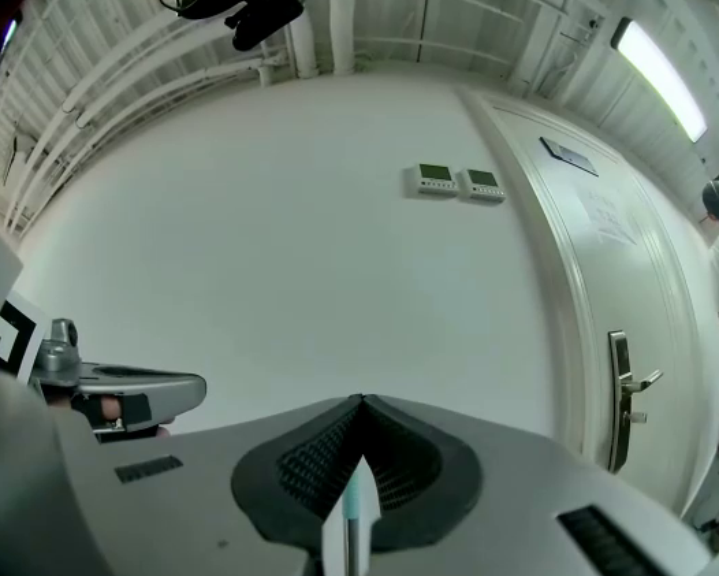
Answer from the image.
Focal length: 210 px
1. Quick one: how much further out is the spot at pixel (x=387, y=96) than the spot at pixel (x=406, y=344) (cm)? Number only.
25
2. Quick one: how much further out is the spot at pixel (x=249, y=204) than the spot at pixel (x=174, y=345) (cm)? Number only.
10
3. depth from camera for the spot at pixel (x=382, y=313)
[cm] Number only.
31
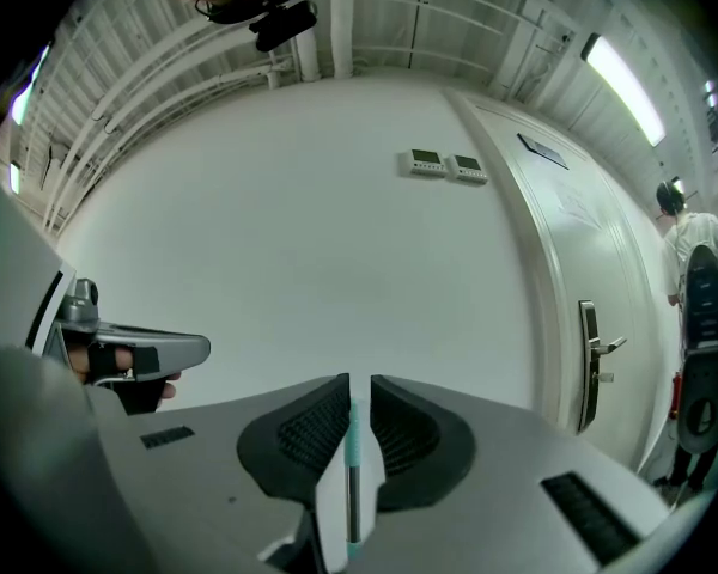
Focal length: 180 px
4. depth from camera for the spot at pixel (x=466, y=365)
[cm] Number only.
26
